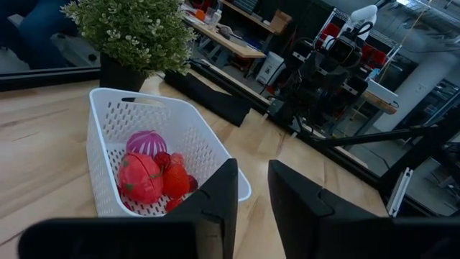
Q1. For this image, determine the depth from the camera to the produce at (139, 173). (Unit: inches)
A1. 10.2 in

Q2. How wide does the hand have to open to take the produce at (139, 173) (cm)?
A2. 4.9 cm

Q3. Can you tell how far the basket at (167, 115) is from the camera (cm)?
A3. 35.9 cm

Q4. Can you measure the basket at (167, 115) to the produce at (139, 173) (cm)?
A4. 12.2 cm

